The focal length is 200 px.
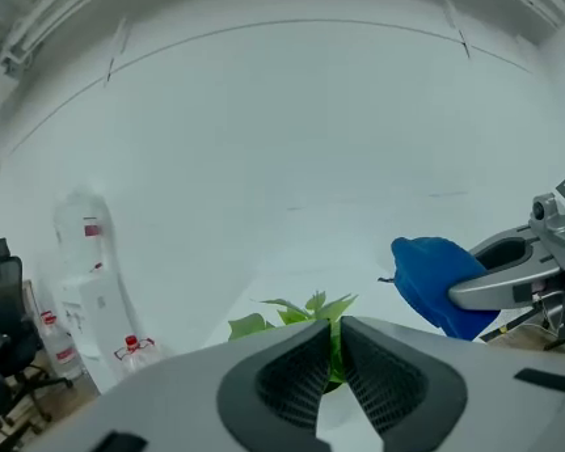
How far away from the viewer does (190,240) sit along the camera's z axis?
3.061 feet

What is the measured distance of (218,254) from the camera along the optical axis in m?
0.965

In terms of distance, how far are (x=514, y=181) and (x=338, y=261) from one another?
1147 mm

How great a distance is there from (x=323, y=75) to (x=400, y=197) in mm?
615

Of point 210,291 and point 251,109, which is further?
point 210,291

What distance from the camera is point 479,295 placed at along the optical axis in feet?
0.337

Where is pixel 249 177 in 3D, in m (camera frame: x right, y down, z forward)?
(-0.139, -0.199, 0.825)

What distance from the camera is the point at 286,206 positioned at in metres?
0.849

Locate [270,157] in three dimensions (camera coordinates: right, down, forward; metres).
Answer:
(-0.054, -0.275, 0.792)

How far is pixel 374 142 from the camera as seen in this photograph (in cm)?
71.7

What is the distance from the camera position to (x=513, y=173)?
0.622m

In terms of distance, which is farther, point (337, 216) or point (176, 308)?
point (176, 308)

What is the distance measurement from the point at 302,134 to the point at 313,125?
6.0cm

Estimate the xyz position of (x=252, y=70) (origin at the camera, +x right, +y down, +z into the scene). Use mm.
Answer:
(-150, -624, 697)

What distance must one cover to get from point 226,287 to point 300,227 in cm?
48.8

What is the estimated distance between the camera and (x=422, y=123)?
2.166 ft

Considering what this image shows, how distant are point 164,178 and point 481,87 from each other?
158.7cm

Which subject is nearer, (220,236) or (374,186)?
(374,186)

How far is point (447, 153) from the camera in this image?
26.57 inches

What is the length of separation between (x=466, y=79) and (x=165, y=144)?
1.430 m

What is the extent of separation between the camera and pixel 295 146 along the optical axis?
2.516ft
